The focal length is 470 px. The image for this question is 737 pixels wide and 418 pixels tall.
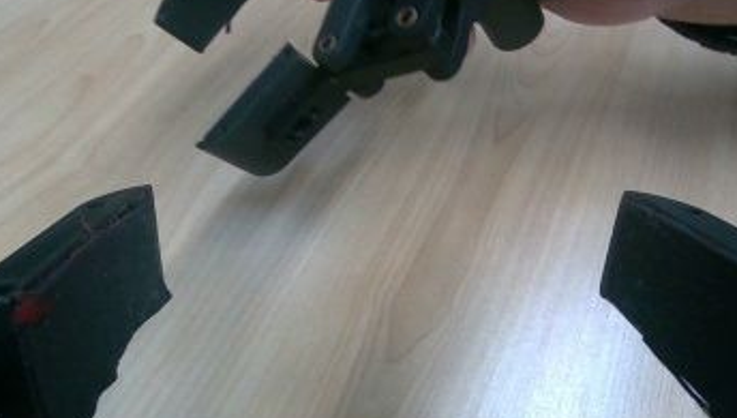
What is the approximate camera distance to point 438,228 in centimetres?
22.1

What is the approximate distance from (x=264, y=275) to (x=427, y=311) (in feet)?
0.236

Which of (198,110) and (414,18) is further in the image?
(198,110)

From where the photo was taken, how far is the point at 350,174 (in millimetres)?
234

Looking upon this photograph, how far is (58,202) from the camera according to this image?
0.215 m

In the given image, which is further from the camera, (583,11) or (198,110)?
(198,110)

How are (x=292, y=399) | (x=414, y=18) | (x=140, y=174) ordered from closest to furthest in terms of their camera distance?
(x=414, y=18)
(x=292, y=399)
(x=140, y=174)

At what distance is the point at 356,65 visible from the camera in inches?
4.75

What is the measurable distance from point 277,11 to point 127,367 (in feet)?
0.745

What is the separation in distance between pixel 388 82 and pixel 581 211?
0.123 m

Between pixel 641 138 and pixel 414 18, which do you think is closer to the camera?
pixel 414 18

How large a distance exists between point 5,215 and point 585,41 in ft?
1.112

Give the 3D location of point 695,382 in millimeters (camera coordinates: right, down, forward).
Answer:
(52, 27, 78)

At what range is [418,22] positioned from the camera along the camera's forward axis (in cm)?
10.7

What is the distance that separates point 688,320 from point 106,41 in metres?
0.314

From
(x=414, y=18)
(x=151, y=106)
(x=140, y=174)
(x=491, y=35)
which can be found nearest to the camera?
(x=414, y=18)

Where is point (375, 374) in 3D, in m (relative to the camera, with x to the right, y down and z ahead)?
(0.003, 0.065, 0.186)

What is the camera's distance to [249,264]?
0.205 m

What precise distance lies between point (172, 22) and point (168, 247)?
98mm

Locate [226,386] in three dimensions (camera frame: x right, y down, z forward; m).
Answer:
(-0.055, 0.069, 0.179)

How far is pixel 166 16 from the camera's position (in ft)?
0.585

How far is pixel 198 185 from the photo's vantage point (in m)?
0.224

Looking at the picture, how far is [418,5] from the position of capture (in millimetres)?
109
